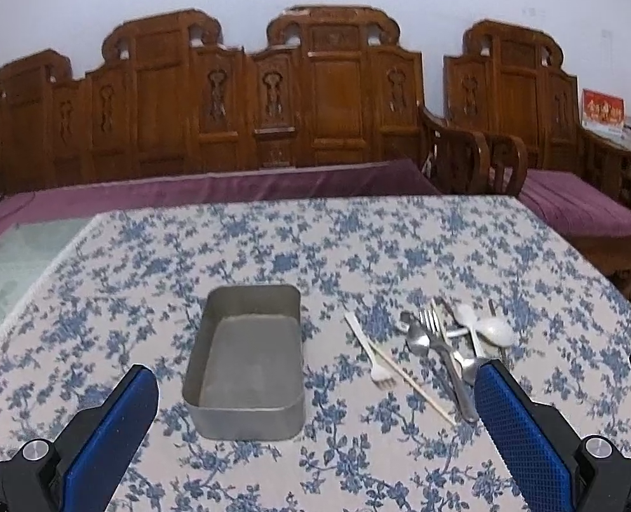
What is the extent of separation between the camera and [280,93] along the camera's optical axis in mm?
1412

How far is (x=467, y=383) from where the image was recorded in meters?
0.421

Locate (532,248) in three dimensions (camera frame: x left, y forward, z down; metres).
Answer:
(-0.434, 0.696, -0.016)

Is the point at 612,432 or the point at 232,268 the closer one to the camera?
the point at 612,432

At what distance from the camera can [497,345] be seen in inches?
18.41

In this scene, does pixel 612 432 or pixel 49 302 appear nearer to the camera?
pixel 612 432

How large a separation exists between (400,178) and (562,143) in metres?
0.876

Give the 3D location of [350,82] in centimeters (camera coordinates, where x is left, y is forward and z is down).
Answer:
(-13.6, 141.2, -67.3)

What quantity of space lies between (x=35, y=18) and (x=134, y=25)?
563 millimetres

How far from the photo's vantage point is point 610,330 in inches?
18.70

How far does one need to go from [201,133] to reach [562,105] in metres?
1.591

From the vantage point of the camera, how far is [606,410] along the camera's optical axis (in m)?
0.352

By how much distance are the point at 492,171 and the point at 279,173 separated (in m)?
0.744

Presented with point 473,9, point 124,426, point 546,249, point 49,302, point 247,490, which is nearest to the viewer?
point 124,426

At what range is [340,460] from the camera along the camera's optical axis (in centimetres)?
34.4

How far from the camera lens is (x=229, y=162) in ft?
4.807

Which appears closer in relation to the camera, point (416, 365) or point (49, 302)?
point (416, 365)

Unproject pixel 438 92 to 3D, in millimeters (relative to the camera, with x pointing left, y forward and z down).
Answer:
(-517, 1483, -687)

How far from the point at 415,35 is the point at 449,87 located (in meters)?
0.258

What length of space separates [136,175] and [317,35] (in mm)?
912

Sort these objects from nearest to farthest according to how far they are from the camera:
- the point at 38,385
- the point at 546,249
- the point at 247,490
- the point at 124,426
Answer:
the point at 124,426
the point at 247,490
the point at 38,385
the point at 546,249

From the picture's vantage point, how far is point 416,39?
4.533 ft

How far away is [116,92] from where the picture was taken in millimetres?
1365
